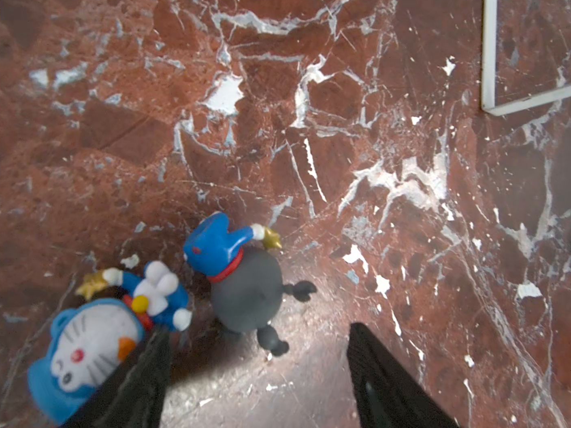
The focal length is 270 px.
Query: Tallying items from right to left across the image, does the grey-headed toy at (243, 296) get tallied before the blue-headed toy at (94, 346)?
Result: yes
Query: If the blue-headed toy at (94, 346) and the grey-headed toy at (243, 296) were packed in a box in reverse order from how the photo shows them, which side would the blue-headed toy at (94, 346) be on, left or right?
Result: right
